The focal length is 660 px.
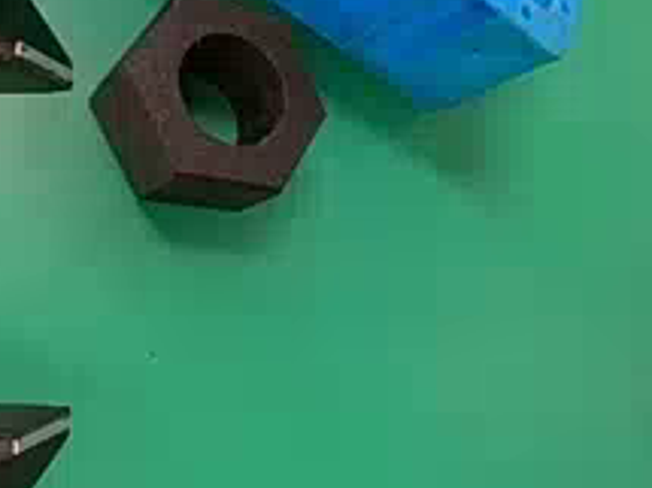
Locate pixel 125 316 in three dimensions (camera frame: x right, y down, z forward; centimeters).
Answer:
(-8.9, 3.3, 29.6)

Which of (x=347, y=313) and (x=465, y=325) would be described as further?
(x=465, y=325)

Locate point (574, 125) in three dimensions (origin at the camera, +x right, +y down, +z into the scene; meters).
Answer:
(0.191, -0.091, 0.495)

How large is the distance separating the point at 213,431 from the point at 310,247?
10.7 centimetres

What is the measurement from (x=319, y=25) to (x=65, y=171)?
0.158m

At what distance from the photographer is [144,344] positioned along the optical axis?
0.299 m

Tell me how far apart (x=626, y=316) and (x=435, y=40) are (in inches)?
11.31

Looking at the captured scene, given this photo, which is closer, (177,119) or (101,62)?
(177,119)

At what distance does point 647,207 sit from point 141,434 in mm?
443

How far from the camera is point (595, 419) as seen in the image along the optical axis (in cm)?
46.3

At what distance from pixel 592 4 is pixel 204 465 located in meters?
0.466

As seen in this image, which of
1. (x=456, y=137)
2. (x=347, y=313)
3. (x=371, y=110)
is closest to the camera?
(x=347, y=313)

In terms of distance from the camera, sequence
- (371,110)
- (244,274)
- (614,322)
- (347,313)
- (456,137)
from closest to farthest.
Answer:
(244,274)
(347,313)
(371,110)
(456,137)
(614,322)

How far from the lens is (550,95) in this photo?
48.5cm

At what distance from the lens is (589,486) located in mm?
452

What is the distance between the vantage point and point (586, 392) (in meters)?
0.462

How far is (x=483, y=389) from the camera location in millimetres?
409

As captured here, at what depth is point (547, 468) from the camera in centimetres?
43.0

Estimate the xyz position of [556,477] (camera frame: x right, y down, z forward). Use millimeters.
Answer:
(156, 158, 434)

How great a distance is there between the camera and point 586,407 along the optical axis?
0.460 metres

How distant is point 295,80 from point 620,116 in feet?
1.132

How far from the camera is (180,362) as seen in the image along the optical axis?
1.007 ft

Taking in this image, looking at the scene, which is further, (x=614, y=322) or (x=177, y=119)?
(x=614, y=322)
